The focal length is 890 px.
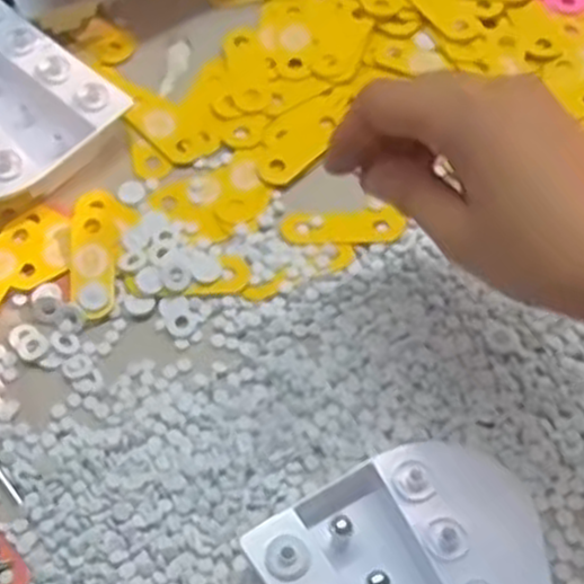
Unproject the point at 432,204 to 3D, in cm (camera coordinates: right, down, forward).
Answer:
(5.4, -3.4, 35.5)

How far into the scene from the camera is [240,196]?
0.493m

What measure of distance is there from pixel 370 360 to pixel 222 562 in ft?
0.403

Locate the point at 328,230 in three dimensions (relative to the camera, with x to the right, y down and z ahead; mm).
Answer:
(19, -33, 486)

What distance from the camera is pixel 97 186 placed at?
50.2cm

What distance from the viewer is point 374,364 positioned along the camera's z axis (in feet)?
1.444

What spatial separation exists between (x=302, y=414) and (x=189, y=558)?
87mm

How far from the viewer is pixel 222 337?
1.476 ft

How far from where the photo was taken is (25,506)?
398 mm

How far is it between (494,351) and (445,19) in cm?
21.9

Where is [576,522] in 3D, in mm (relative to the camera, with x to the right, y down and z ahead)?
(128, 104, 407)

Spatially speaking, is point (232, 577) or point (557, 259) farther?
point (232, 577)

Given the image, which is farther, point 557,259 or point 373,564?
point 373,564

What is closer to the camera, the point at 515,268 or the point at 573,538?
the point at 515,268

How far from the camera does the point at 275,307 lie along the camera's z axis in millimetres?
458

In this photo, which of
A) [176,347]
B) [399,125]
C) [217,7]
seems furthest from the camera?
[217,7]

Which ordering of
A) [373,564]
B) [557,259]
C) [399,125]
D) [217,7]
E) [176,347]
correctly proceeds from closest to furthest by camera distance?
[557,259] < [399,125] < [373,564] < [176,347] < [217,7]

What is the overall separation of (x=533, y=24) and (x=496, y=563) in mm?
336

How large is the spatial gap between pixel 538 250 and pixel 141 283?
0.214m

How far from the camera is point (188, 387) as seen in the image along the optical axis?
43.5 cm

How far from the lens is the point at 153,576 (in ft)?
1.259

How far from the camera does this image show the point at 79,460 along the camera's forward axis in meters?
0.408

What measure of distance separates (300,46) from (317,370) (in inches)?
8.40
